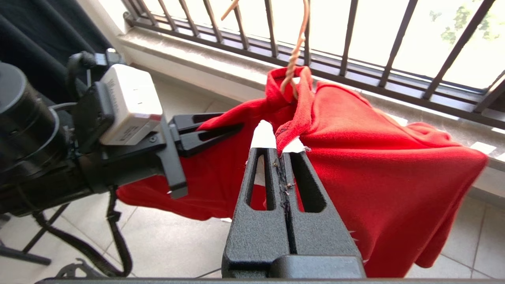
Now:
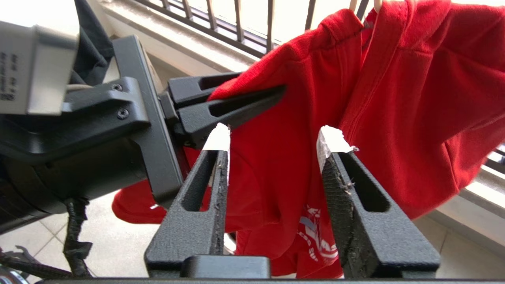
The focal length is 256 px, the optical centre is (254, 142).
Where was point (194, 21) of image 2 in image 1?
[201, 37]
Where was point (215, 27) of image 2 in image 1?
[221, 39]
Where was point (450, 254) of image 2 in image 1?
[493, 230]
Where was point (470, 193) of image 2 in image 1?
[498, 162]
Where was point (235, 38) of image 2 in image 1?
[241, 47]
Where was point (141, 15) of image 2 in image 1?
[153, 41]
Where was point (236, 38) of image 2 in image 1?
[242, 46]
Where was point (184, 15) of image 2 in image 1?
[191, 34]
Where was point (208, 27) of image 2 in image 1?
[215, 40]
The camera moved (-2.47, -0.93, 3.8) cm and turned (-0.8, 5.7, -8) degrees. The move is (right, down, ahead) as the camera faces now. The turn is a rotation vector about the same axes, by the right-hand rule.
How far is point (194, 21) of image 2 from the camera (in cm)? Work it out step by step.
Match in image 1: (201, 37)
Lens distortion: small
Corrected for the turn = (201, 37) rotated by (0.8, -5.7, 8) degrees = (190, 22)
Shift in x = 190 − 194 = -4 px, too small to triangulate
Depth ≈ 101.8 cm
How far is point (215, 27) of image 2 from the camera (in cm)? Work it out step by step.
Match in image 1: (221, 39)
Lens distortion: small
Corrected for the turn = (221, 39) rotated by (0.8, -5.7, 8) degrees = (210, 28)
Shift in x = 210 − 215 = -5 px, too small to triangulate
Depth ≈ 98.3 cm
